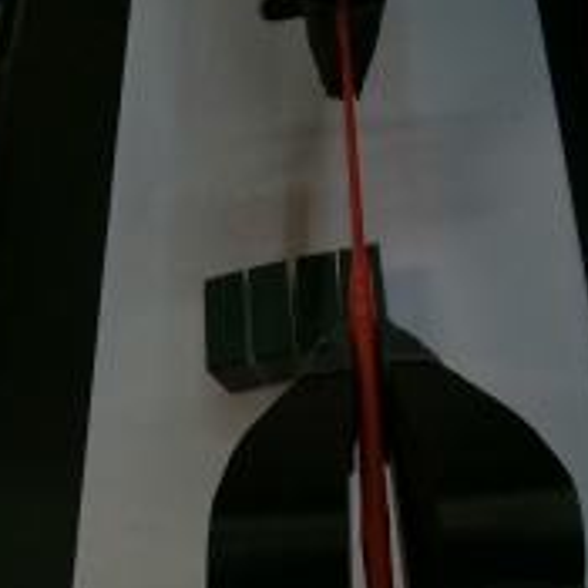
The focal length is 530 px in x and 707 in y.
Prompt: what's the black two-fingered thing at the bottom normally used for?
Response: It's a gripper, used for grasping and holding objects.

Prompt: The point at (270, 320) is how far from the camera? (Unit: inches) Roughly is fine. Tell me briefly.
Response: That's 9 inches.

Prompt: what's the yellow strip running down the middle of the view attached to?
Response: it's red, not yellow; attachment unclear

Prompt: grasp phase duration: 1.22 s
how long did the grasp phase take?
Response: 1.22 s

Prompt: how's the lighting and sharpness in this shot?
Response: dim and a bit blurry

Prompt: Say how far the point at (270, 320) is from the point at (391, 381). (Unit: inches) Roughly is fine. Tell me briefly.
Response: My estimate is 5 inches.

